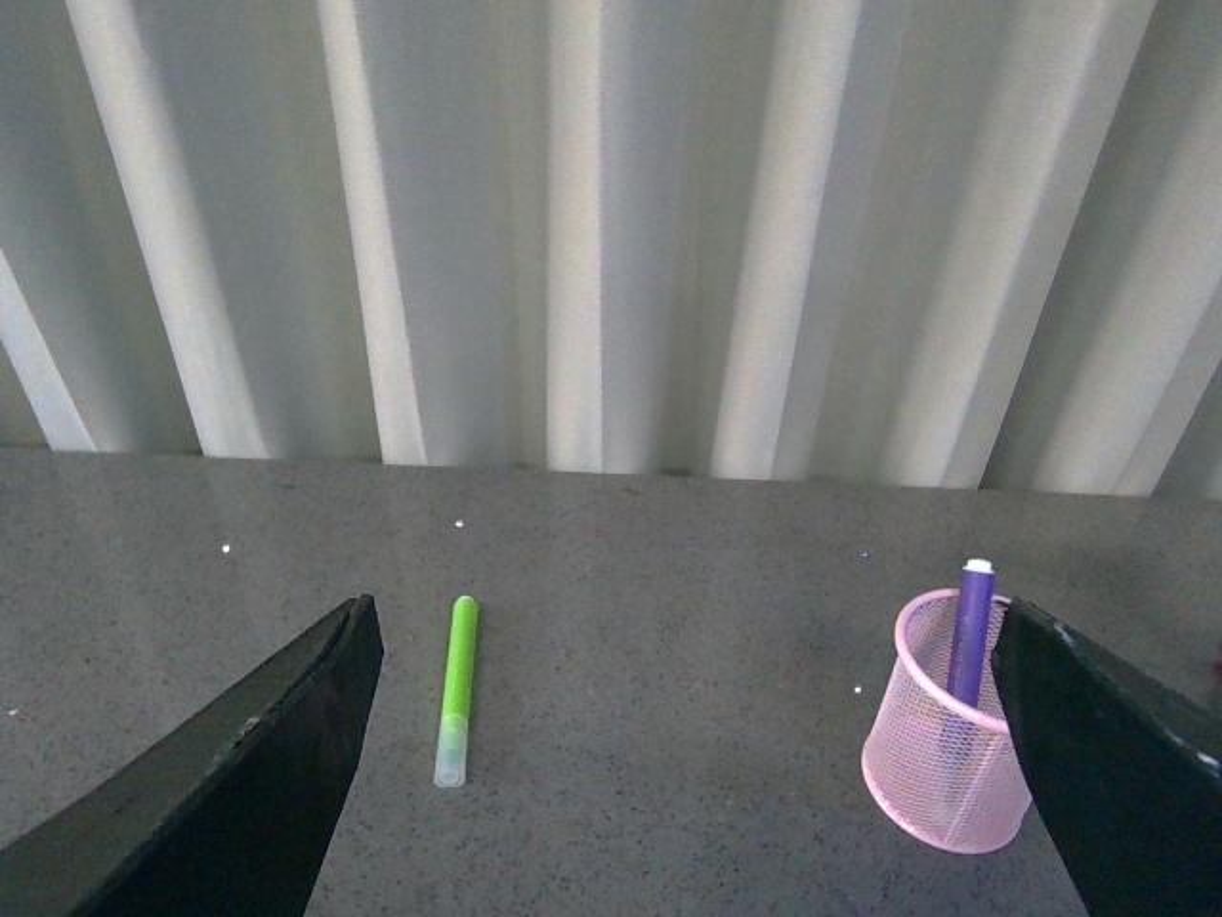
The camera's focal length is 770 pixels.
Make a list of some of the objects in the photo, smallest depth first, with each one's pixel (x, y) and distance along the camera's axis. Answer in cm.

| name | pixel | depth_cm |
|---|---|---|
| pink mesh cup | [946, 768] | 35.3 |
| purple marker | [967, 661] | 37.4 |
| green marker | [459, 673] | 44.7 |

